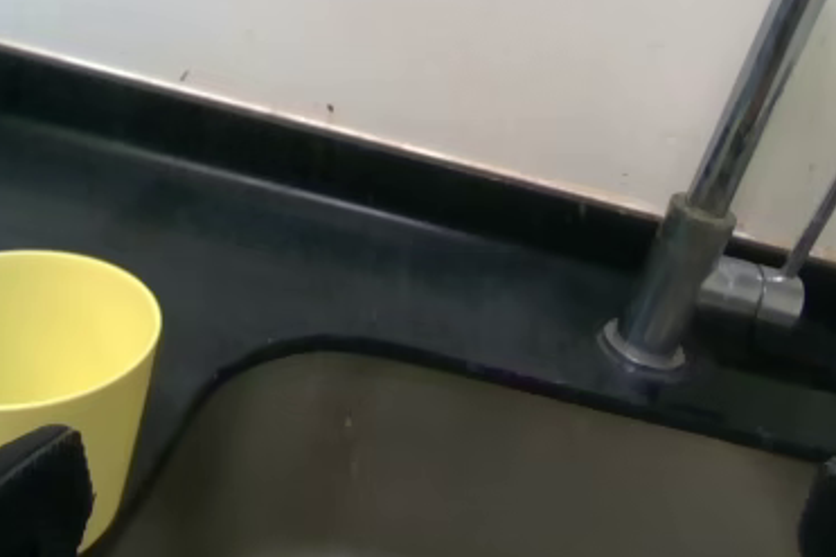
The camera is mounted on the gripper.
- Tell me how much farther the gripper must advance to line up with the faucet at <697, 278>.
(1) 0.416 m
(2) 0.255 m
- (2)
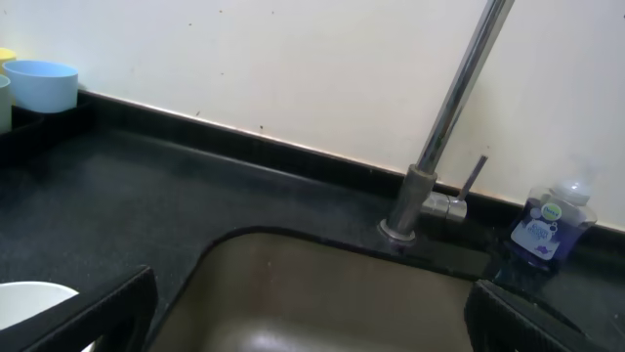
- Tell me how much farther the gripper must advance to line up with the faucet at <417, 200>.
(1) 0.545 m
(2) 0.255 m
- (2)
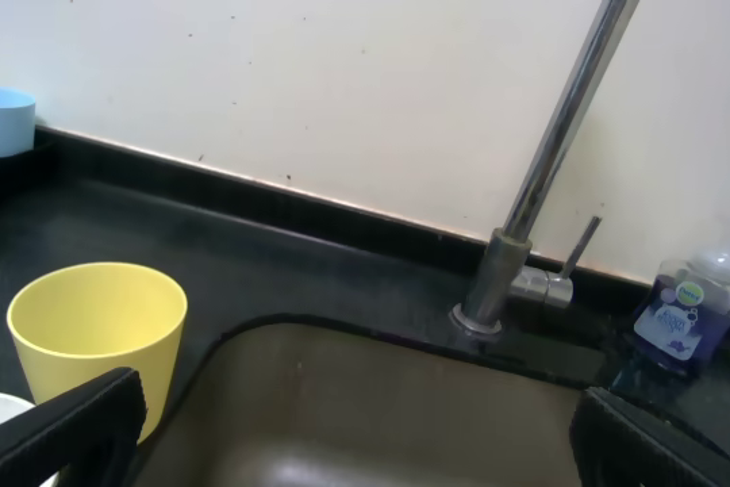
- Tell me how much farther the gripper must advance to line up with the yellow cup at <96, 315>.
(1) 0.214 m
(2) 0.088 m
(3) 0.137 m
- (3)
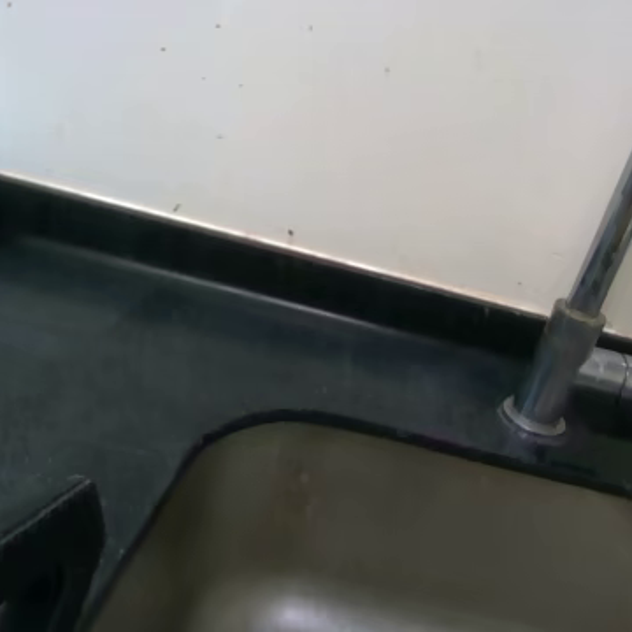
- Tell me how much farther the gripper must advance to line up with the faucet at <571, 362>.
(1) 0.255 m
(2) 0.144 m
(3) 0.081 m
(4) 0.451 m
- (1)
